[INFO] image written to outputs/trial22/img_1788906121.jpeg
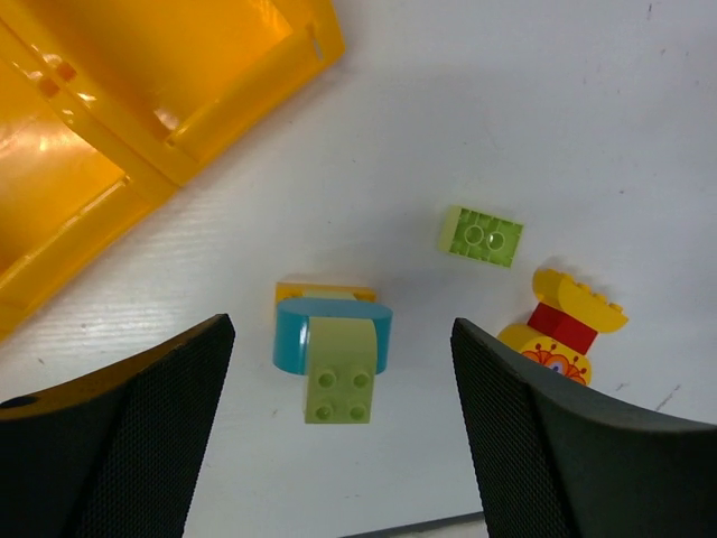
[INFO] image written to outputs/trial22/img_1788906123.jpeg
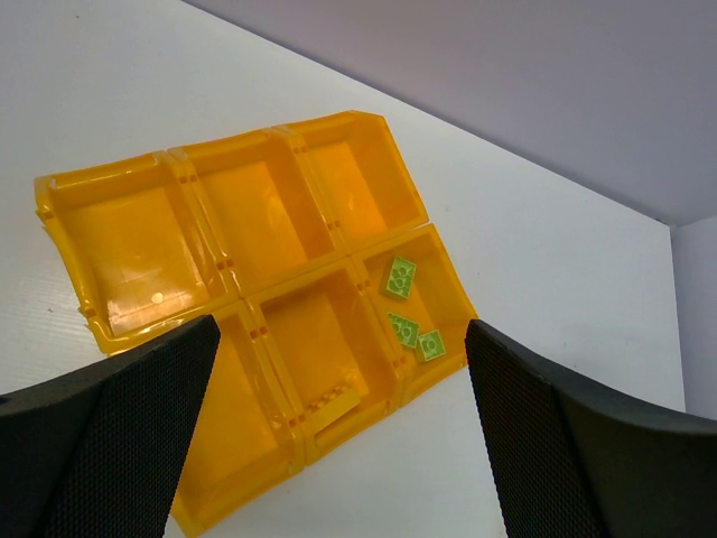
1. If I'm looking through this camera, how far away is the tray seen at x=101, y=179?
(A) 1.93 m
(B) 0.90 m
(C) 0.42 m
(C) 0.42 m
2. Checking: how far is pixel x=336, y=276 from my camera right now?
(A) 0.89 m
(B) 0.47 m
(B) 0.47 m
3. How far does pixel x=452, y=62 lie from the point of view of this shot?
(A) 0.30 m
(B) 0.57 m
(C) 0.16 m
(B) 0.57 m
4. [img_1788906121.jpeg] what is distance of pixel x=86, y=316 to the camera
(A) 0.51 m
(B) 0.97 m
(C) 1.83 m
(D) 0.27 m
(D) 0.27 m
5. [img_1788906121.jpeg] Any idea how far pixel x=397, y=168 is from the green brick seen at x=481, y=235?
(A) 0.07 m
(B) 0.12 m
(A) 0.07 m
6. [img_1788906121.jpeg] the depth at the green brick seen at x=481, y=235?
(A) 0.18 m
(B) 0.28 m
(B) 0.28 m
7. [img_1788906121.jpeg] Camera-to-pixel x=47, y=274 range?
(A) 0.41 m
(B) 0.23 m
(B) 0.23 m
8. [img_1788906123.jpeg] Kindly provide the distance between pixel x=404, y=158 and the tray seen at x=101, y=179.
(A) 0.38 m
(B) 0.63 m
(A) 0.38 m
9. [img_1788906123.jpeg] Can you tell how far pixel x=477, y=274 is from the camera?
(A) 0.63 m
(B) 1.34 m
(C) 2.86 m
(A) 0.63 m
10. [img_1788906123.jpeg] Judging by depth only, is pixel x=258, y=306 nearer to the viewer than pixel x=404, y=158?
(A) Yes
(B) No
(A) Yes
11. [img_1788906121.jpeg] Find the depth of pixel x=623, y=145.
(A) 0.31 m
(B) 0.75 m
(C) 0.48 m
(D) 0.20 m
(A) 0.31 m
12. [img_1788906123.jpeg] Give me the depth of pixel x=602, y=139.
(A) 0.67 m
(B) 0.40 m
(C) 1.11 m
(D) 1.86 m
(A) 0.67 m
